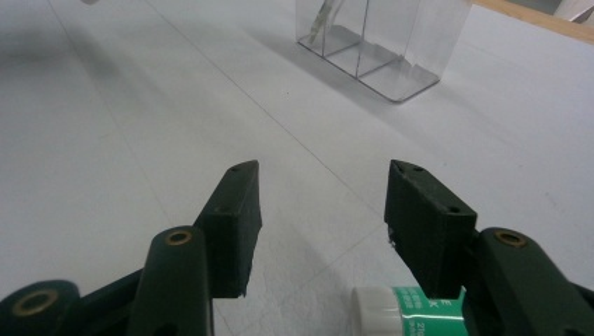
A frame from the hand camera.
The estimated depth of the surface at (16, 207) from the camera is seventeen centimetres.
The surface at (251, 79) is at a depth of twenty-five centimetres.
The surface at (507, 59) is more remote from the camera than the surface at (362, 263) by twelve centimetres.
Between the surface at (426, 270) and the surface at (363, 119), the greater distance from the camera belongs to the surface at (363, 119).
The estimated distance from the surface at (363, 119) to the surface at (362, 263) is eleven centimetres.
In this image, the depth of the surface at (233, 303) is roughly fourteen centimetres.
